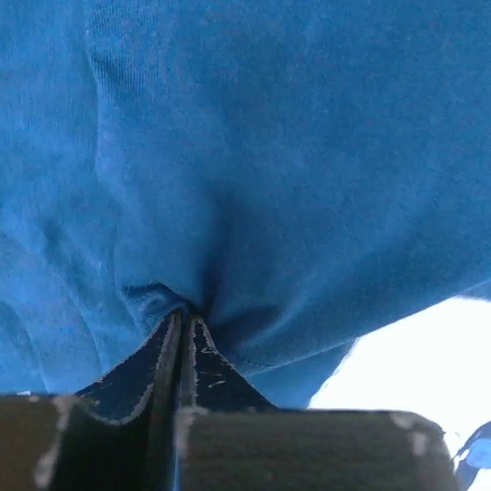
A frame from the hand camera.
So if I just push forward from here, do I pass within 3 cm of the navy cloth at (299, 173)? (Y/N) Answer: N
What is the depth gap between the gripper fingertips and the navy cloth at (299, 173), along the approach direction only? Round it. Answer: 2 cm
